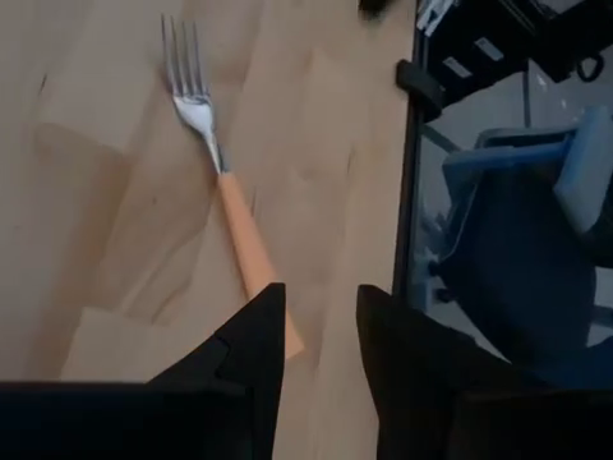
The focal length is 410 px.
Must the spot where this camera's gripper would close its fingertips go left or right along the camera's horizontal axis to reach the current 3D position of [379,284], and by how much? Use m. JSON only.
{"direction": "right", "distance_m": 0.047}

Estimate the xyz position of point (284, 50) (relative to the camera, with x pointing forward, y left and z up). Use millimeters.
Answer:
(293, 16, 127)

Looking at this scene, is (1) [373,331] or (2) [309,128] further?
(2) [309,128]

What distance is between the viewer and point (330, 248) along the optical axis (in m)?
0.279

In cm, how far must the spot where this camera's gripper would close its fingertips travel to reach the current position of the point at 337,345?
16.7

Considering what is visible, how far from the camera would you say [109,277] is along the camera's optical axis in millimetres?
193

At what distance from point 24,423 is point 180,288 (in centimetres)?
18.6

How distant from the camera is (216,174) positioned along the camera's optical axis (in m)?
0.239

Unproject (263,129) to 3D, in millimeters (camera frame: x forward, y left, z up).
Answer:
(268, 28, 65)

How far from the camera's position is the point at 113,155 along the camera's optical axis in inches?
8.14

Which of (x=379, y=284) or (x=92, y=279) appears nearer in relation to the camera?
(x=92, y=279)

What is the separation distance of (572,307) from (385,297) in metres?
1.214

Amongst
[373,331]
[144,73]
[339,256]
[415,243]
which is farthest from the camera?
[415,243]

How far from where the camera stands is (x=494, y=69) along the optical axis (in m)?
0.543

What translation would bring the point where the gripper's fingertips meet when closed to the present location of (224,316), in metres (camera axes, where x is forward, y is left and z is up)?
(0.115, 0.051, -0.027)

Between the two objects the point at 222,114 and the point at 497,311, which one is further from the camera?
the point at 497,311

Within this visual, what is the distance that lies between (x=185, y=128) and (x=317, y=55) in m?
0.132

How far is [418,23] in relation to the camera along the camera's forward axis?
0.403 m

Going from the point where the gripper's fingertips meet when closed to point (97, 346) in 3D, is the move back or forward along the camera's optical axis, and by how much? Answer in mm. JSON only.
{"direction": "forward", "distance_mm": 74}

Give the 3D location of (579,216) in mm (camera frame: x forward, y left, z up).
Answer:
(649, -418, 20)

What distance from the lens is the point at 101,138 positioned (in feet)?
0.673

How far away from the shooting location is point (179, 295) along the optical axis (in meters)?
0.212

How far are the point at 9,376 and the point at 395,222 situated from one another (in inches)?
10.17

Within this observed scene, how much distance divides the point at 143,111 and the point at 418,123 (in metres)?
0.241

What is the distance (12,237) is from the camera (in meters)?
0.173

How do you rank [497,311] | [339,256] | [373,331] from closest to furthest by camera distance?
[373,331], [339,256], [497,311]

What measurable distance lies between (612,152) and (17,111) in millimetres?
879
